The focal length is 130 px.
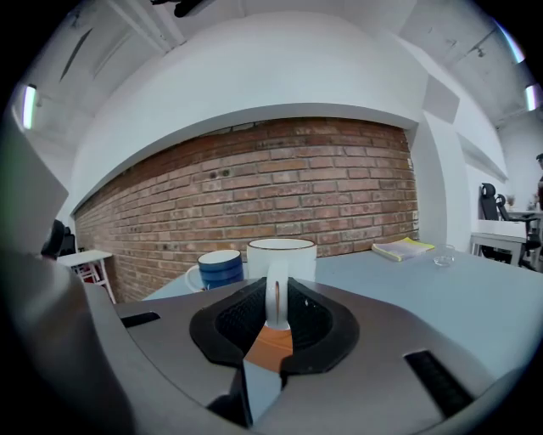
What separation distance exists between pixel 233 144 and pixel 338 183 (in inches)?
21.34

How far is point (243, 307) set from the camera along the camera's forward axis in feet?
0.234

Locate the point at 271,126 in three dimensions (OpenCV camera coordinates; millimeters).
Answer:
(-30, -450, 561)

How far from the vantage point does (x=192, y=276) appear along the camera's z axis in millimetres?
200

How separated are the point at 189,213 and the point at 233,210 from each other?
0.258 metres

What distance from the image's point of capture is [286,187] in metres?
0.568

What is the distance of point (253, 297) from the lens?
8.3 cm

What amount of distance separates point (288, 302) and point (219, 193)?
60.1 cm

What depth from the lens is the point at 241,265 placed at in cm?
20.8

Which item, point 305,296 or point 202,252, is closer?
point 305,296

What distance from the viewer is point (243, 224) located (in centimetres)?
58.5

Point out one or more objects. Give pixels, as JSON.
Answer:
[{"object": "dark office chair", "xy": [489, 203]}, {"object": "white ceiling", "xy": [254, 69]}, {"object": "white desk", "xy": [501, 228]}]

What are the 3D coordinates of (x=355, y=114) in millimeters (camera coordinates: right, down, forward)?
(373, -487, 456)

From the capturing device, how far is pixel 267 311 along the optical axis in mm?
94

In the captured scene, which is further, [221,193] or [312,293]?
[221,193]

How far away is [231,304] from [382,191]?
754mm

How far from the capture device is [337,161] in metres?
0.549

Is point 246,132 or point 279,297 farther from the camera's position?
point 246,132
